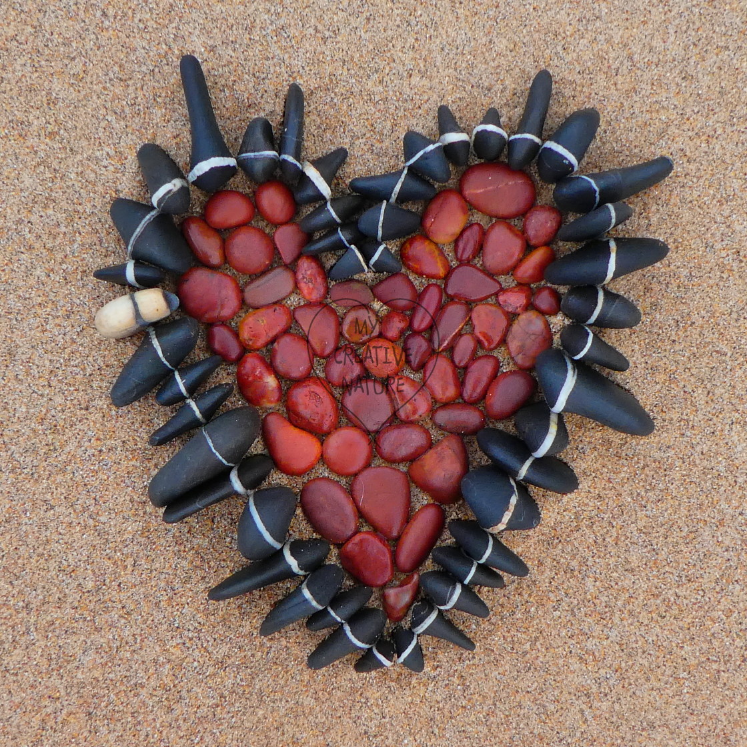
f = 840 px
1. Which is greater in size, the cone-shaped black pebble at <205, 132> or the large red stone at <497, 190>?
The cone-shaped black pebble.
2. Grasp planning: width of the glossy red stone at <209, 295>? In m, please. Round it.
0.02 metres.
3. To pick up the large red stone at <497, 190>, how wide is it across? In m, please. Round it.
0.02 metres.
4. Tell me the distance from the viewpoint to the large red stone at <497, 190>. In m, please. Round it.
0.37 metres.
